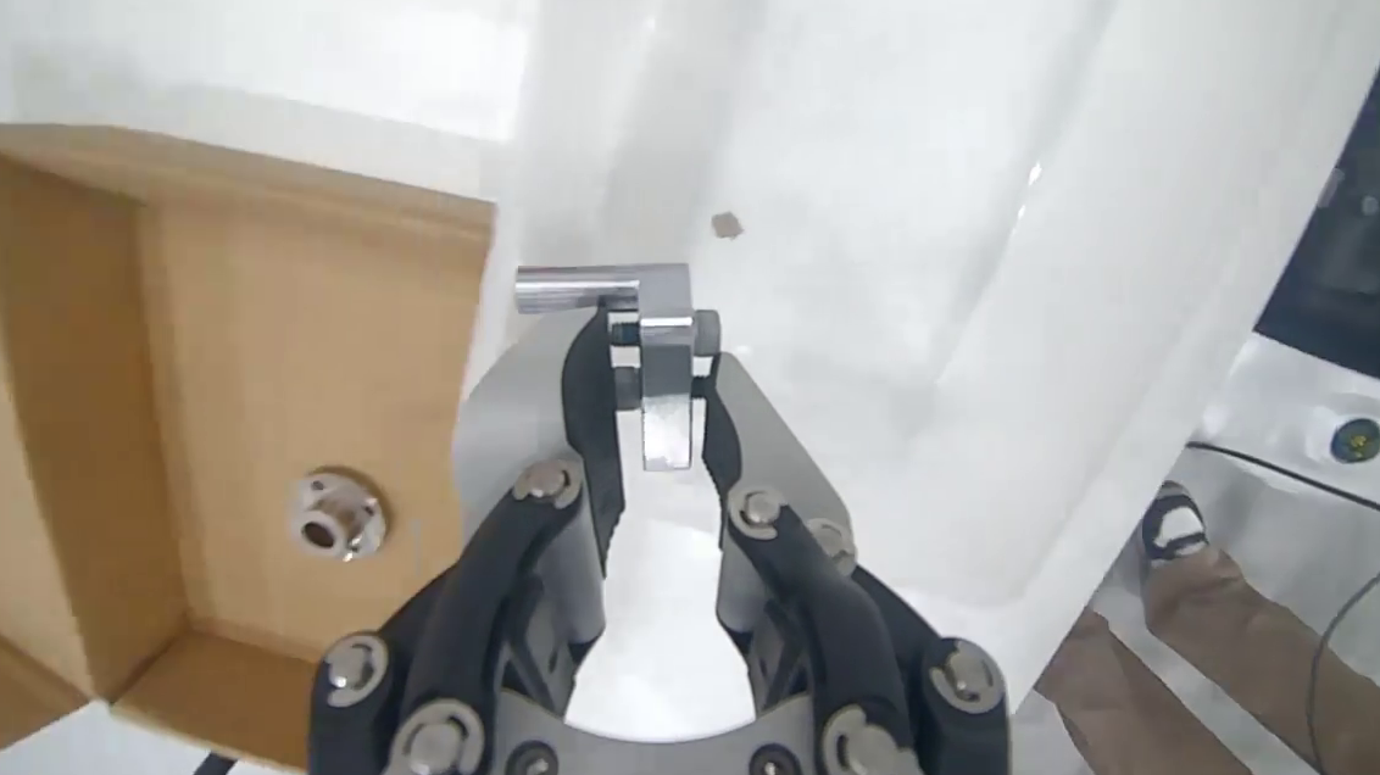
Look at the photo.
Q: how wide would u say the metal flange is
(a) 107 mm
(b) 26 mm
(c) 53 mm
A: c
Q: Find the depth of the metal flange.
(a) 315 mm
(b) 143 mm
A: a
